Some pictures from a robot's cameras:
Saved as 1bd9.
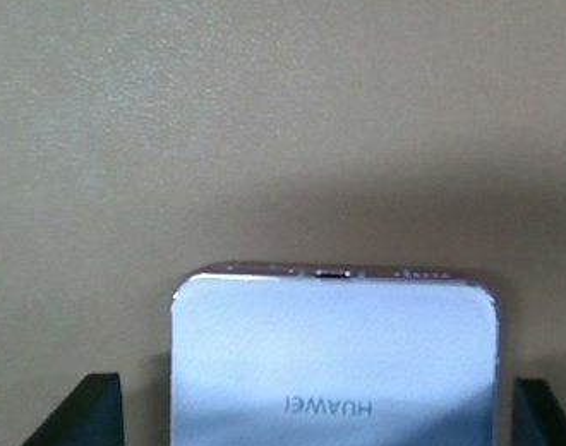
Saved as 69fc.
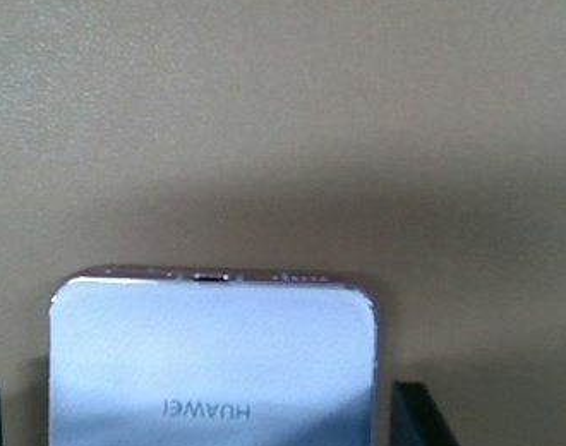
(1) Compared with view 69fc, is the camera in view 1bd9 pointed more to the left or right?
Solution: left
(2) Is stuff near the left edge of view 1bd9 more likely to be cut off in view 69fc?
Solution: yes
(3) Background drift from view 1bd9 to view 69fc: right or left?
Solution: left
